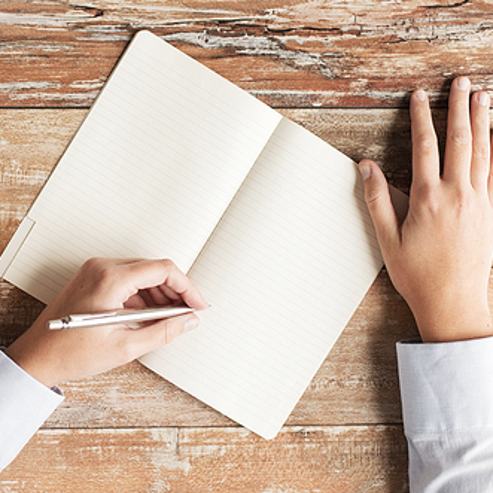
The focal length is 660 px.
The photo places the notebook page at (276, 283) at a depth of 50.7 centimetres.
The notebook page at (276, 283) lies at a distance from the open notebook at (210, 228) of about 6.6 centimetres.
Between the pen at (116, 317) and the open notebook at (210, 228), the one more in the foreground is the pen.
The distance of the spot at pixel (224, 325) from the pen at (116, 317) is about 11.0 centimetres.
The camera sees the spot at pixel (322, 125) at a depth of 51.4 centimetres.
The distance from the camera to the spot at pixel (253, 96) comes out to 51.2 centimetres.
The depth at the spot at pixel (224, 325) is 50.5 centimetres.
